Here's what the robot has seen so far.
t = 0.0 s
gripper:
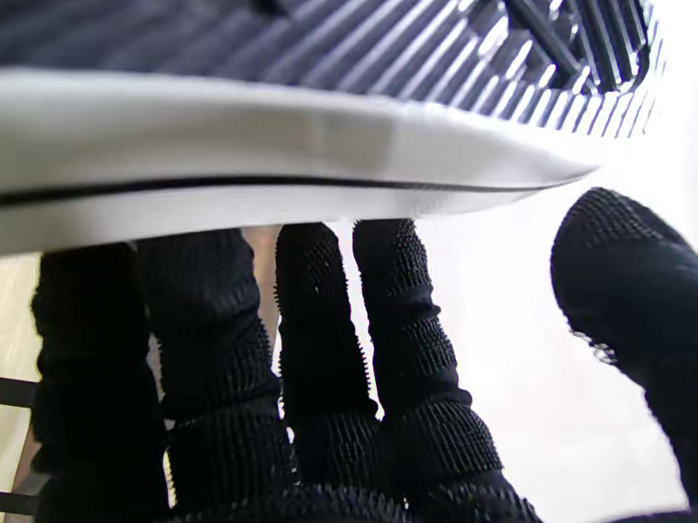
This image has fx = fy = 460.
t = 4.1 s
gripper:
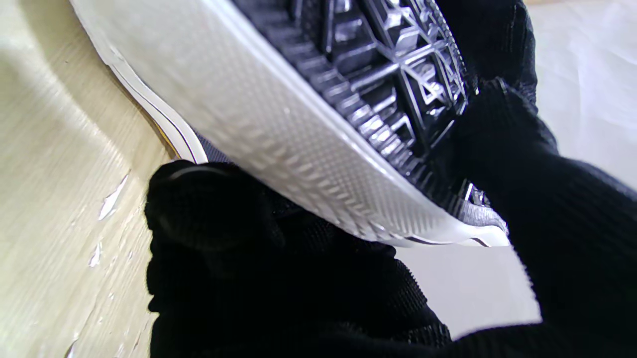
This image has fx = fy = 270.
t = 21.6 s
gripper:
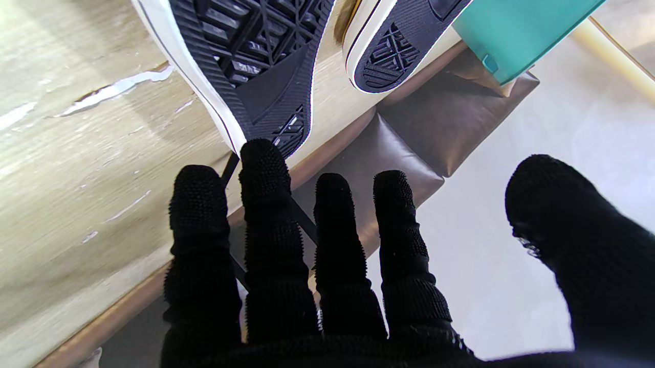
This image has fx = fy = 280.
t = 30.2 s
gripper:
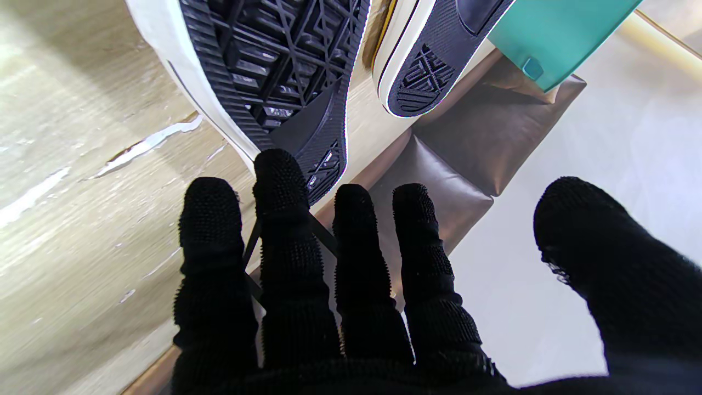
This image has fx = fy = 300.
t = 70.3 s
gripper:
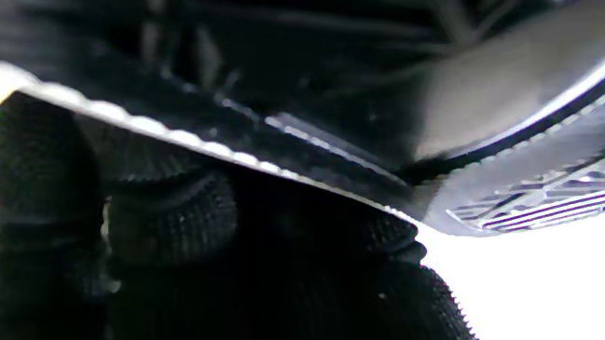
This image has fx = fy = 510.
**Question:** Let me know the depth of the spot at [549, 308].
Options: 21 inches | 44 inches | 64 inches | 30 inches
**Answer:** 21 inches

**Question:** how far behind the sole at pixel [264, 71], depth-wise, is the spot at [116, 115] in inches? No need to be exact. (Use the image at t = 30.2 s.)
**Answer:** 1 inch.

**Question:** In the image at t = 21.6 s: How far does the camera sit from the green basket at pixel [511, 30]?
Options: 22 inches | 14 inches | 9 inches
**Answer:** 14 inches

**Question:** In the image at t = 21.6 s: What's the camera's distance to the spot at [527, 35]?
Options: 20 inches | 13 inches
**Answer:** 13 inches

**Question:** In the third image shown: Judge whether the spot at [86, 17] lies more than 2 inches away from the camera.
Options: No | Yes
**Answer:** Yes

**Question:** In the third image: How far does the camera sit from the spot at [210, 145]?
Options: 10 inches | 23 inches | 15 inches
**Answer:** 10 inches

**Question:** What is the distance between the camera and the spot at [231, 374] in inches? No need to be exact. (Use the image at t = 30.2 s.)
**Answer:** 3 inches.

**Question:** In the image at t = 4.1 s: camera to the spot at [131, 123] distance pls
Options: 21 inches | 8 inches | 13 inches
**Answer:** 8 inches

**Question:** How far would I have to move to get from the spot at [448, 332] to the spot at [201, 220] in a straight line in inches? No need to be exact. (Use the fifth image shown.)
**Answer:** 2 inches.

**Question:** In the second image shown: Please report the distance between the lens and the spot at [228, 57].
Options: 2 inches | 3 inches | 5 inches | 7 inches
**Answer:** 2 inches

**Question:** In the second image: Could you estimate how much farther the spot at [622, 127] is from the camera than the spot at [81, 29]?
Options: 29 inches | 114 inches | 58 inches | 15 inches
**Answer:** 15 inches

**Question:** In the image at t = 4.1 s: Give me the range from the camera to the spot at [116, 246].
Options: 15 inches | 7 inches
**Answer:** 7 inches

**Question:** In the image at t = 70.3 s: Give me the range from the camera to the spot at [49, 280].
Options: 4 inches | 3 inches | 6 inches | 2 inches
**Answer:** 4 inches

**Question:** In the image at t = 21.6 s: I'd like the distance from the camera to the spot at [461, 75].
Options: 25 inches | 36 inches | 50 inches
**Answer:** 25 inches

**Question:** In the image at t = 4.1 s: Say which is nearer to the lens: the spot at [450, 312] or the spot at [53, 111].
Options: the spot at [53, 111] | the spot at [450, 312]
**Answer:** the spot at [53, 111]

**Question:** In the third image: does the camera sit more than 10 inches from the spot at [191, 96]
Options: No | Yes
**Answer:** No

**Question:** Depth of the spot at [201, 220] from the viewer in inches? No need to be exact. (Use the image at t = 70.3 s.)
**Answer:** 3 inches.

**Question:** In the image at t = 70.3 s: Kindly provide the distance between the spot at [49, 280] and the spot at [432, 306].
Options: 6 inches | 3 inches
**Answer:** 3 inches

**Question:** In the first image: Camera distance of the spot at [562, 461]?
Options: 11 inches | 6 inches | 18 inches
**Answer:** 18 inches

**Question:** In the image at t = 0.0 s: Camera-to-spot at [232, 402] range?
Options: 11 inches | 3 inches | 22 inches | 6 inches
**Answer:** 3 inches

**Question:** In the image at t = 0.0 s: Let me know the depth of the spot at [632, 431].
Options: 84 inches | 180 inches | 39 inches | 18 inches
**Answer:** 18 inches

